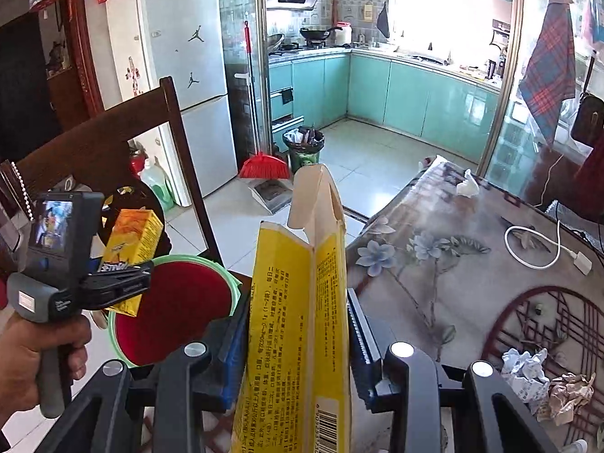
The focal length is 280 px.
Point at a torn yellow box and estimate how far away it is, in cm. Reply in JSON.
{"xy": [291, 430], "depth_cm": 8.0}
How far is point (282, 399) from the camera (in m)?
0.084
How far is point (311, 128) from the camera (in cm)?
183.2
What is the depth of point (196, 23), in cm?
110.8
